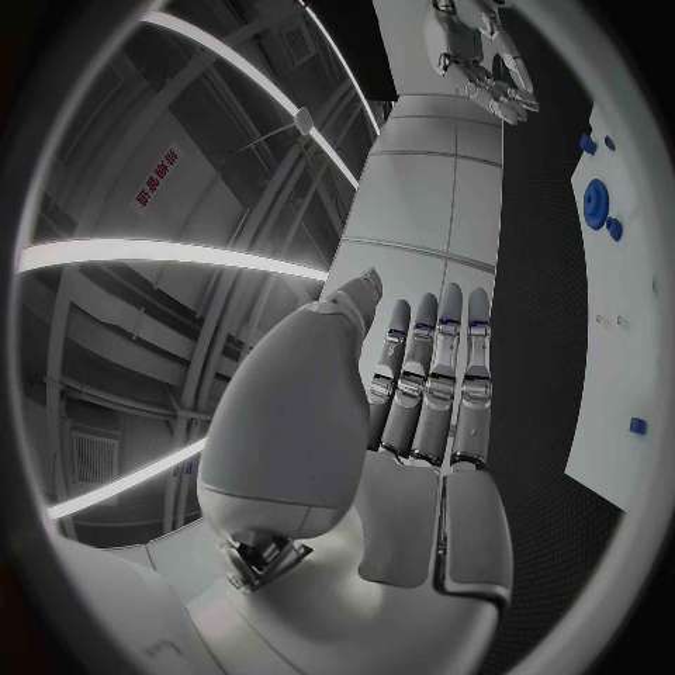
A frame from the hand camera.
**Question:** Report the depth value at the surface at <249, 218>. Give it in feet. Number only.
**Answer:** 6.4

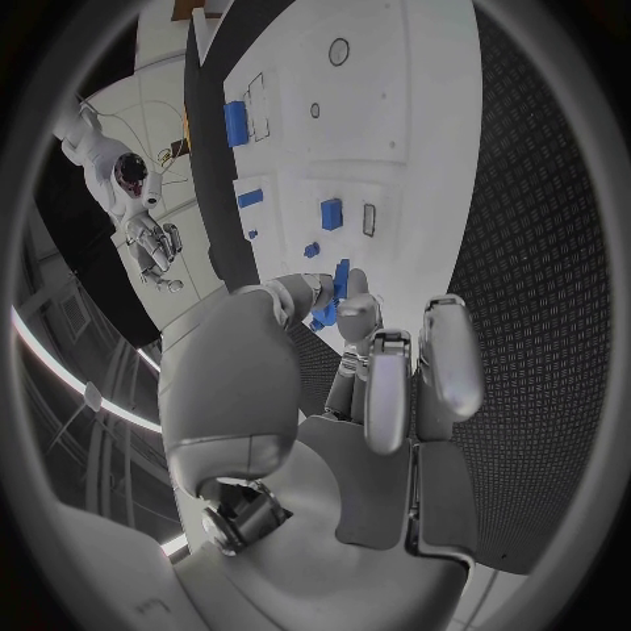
**Question:** Report the depth value at the surface at <168, 312>. Give it in feet. Number only.
**Answer:** 5.1

